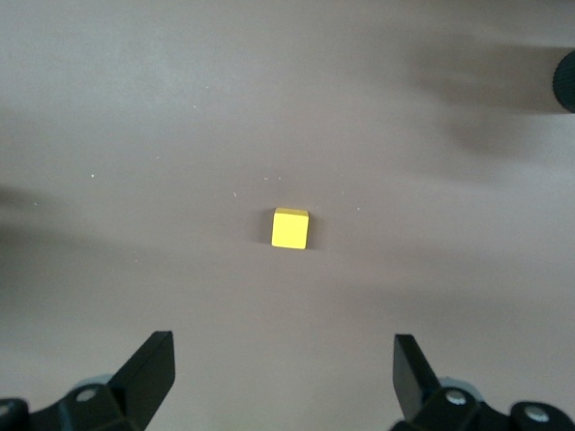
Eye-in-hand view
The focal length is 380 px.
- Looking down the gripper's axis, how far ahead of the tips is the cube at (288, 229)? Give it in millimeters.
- Something like 385mm.
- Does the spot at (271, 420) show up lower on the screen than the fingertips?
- Yes.
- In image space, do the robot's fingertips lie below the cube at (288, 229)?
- Yes.
